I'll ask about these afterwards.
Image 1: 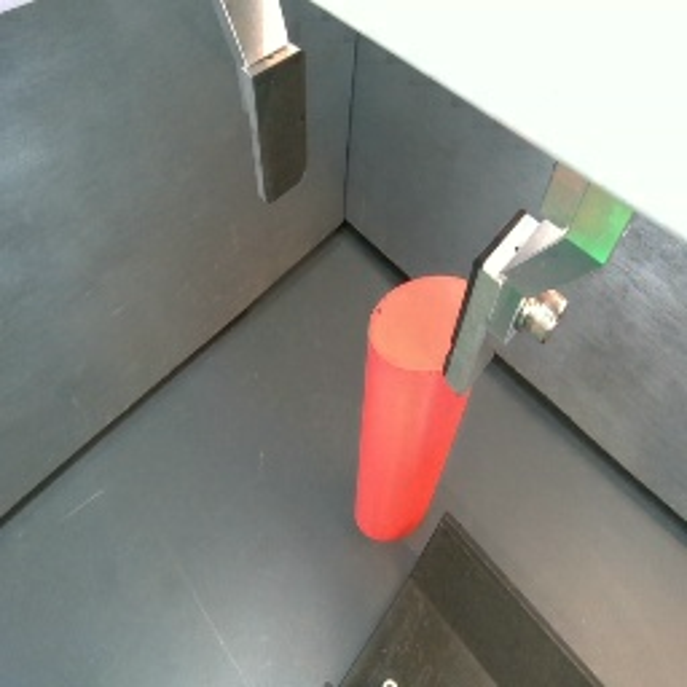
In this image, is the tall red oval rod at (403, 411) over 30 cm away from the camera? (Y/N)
N
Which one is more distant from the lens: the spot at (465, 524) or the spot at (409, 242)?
spot at (409, 242)
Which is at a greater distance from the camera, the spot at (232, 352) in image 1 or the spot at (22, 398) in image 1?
spot at (232, 352) in image 1
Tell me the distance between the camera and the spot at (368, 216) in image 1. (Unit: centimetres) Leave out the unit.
40.0
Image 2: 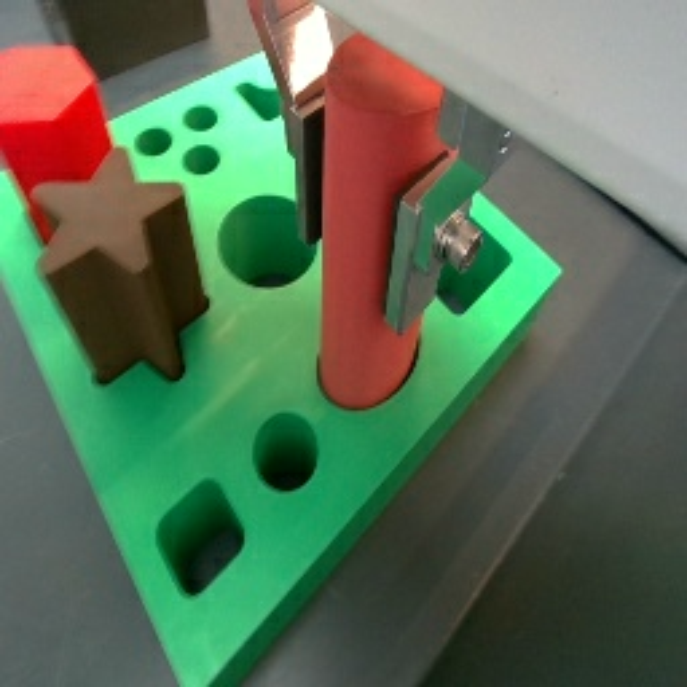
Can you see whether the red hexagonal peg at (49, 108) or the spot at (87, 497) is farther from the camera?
spot at (87, 497)
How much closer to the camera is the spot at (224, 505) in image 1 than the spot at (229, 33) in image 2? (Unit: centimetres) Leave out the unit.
11.5
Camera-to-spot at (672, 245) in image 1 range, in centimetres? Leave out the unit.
28.0
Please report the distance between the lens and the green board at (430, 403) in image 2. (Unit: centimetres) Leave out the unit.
18.8
